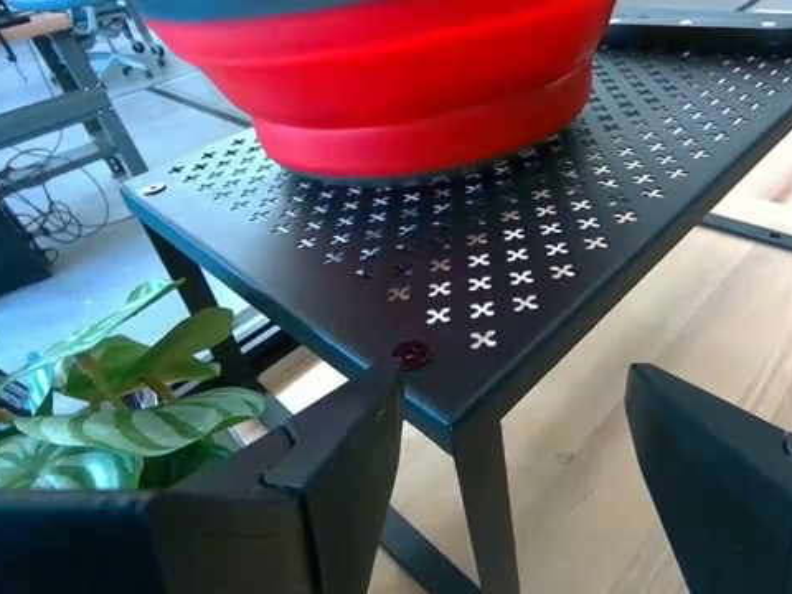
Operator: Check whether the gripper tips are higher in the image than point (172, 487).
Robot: Yes.
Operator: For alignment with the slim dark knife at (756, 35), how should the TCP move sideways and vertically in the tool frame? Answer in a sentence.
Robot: Shift it 129 millimeters right and 89 millimeters up.
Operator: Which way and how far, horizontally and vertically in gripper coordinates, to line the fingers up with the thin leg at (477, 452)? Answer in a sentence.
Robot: It's 8 millimeters left and 22 millimeters down in the gripper's frame.
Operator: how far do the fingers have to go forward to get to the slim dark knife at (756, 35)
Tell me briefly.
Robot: The slim dark knife at (756, 35): 190 millimeters.
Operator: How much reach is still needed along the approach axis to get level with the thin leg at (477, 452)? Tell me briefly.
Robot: Estimated 11 millimeters.
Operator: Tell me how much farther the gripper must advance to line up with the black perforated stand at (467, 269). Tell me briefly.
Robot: Approx. 56 millimeters.
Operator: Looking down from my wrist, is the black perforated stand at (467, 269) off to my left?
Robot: Yes.
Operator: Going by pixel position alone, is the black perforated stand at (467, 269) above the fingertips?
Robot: Yes.
